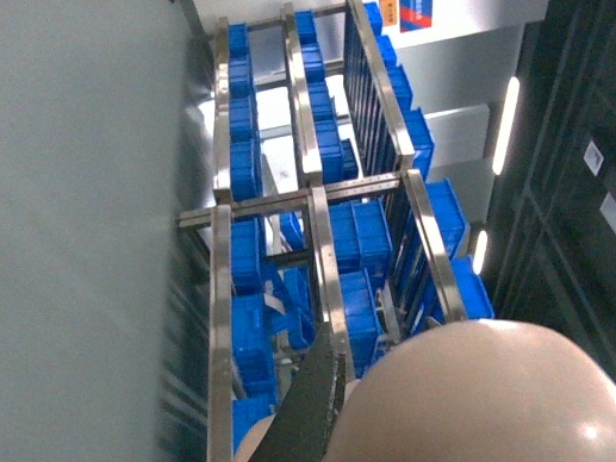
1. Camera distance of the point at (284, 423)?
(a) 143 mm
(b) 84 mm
(b)
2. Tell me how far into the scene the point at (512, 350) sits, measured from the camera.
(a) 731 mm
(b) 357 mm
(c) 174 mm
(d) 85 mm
(d)
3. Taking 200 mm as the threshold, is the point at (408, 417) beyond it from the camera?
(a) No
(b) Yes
(a)
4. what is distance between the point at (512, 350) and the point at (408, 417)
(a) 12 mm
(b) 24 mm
(b)
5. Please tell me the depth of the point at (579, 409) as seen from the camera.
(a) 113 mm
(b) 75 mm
(b)
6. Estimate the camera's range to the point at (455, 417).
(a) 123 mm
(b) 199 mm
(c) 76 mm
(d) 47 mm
(c)
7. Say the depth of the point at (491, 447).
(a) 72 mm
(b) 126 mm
(a)
